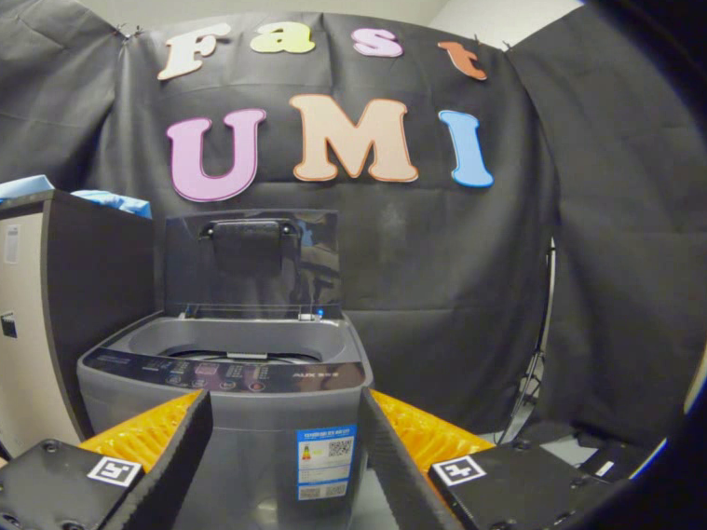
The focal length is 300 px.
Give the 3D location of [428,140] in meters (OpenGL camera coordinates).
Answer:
(0.217, 0.385, -0.757)

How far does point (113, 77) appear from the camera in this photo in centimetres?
61.6

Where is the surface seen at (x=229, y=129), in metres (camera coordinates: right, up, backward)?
(-0.303, 0.410, -0.677)

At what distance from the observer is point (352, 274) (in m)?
0.72

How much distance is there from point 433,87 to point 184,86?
752 mm

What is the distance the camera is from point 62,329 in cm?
21.5

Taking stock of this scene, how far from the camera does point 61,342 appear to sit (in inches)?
8.27

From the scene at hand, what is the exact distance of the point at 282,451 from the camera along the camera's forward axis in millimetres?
222

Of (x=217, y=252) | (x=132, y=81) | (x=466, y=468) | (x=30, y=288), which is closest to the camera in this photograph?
(x=466, y=468)

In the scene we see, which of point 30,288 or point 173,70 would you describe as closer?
point 30,288

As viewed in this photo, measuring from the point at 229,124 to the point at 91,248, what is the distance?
0.56m

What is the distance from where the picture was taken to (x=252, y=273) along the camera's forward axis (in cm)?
50.8

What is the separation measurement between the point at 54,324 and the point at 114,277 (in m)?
0.15

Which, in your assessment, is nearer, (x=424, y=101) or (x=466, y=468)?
(x=466, y=468)

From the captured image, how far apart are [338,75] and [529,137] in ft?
2.10

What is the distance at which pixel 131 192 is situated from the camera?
0.65 meters

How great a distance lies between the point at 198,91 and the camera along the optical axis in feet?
2.19
